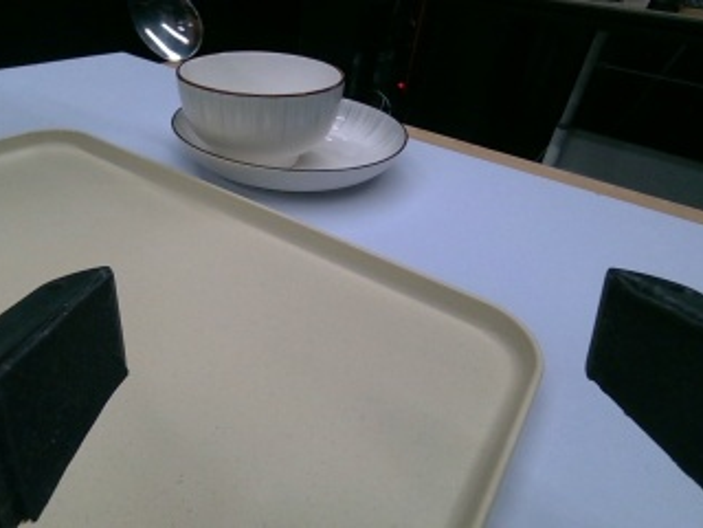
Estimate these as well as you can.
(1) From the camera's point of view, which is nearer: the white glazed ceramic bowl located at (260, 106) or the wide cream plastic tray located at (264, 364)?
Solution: the wide cream plastic tray
